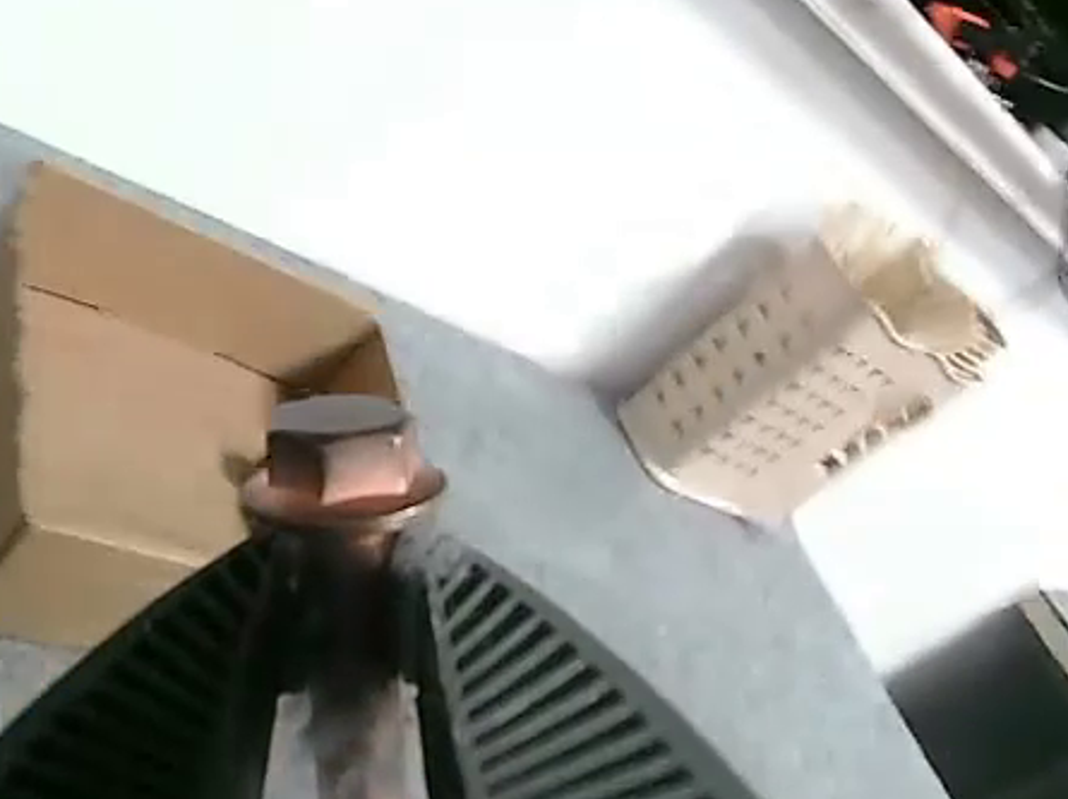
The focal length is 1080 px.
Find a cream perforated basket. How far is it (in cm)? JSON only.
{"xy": [853, 341], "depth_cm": 56.3}
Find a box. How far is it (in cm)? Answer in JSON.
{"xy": [133, 344], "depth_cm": 40.5}
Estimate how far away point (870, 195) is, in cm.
59.1
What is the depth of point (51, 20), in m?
0.42
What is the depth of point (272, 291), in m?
0.42
